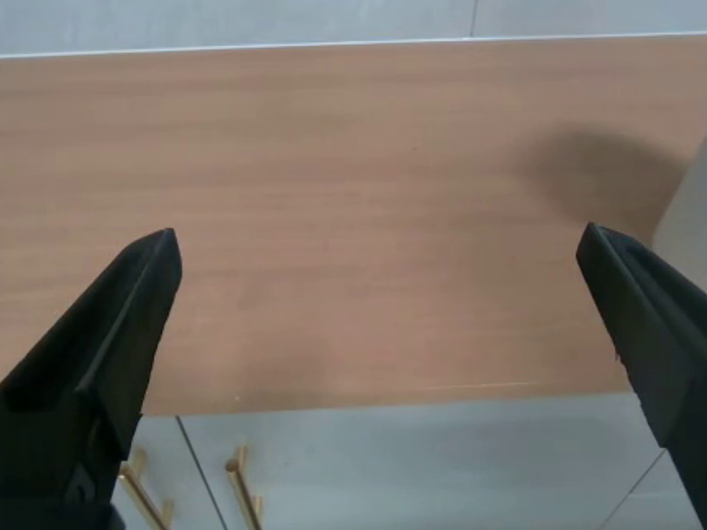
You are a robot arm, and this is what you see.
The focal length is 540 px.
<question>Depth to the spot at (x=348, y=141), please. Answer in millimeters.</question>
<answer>531 millimeters.</answer>
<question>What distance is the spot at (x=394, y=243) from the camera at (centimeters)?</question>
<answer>41.4 centimeters.</answer>
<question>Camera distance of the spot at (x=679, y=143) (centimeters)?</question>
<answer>54.4 centimeters.</answer>
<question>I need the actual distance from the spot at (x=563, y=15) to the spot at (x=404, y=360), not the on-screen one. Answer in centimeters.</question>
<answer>61.6 centimeters.</answer>
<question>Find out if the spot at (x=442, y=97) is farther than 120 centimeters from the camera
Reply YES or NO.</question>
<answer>NO.</answer>
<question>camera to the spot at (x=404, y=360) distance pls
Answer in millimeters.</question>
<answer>328 millimeters.</answer>
